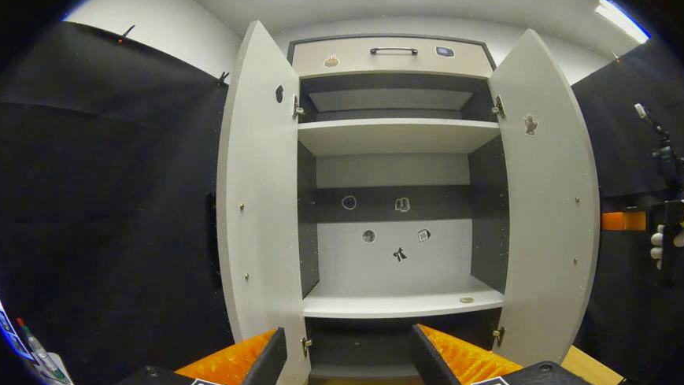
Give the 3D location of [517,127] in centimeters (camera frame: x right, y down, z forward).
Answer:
(34.1, -16.0, 40.1)

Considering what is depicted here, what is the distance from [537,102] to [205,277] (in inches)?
49.07

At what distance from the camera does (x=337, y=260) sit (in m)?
0.745

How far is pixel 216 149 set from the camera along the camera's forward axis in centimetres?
106.1

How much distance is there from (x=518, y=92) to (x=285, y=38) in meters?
1.788

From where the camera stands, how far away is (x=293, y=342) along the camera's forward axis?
0.406 m

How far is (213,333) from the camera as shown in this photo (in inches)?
34.31

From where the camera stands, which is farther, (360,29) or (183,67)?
(360,29)

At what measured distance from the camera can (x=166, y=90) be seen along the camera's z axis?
0.731 m

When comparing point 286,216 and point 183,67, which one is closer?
point 286,216

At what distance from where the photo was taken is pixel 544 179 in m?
0.329

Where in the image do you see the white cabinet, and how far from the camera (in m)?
(396, 193), 0.747 m

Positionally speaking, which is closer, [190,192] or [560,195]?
[560,195]

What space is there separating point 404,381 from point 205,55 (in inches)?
82.40

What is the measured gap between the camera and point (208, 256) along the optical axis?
37.70 inches

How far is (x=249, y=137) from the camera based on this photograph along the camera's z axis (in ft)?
1.077

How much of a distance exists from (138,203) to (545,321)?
1135 millimetres

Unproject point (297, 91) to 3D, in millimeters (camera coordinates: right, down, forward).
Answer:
(-101, -263, 536)
